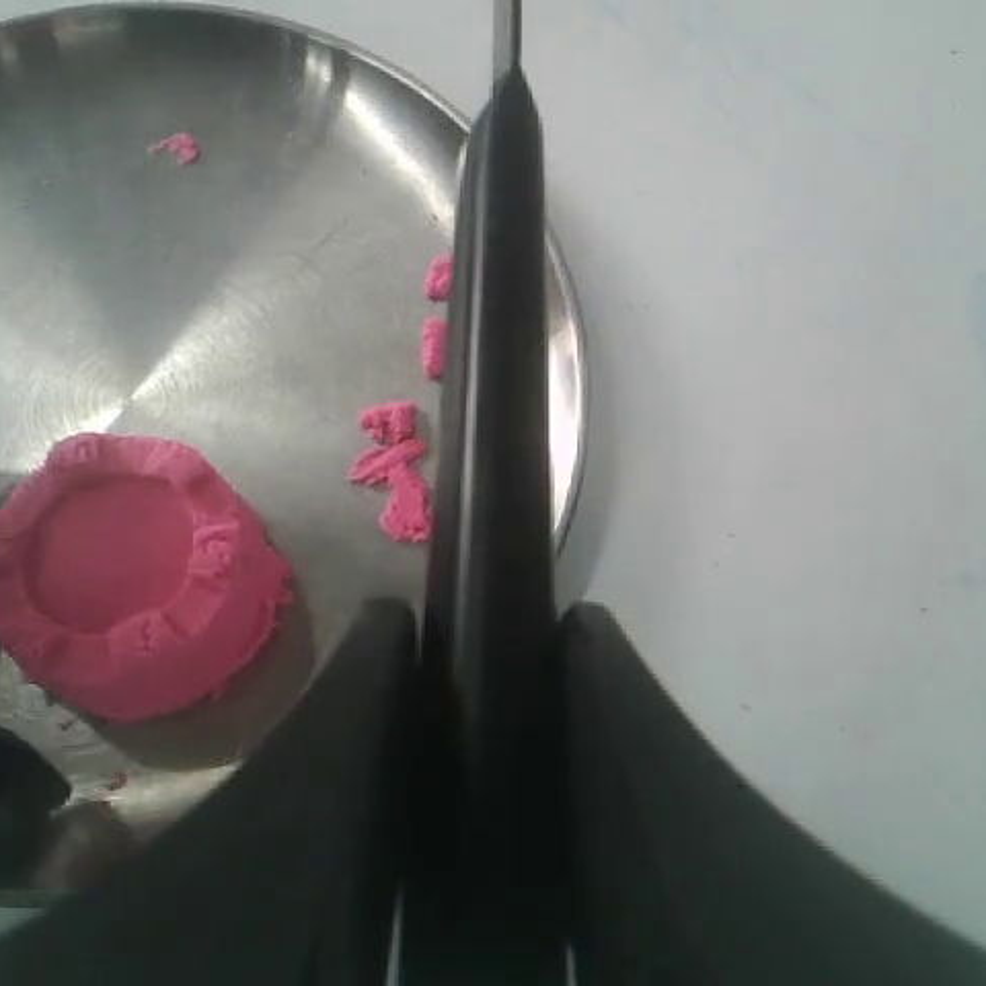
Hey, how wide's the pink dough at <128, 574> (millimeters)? approximately 70 mm
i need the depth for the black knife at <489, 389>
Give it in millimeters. approximately 122 mm
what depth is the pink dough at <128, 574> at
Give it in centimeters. approximately 24.6 cm
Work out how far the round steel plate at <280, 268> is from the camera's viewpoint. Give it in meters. approximately 0.319 m
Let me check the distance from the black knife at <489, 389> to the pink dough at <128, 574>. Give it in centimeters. approximately 15.7 cm
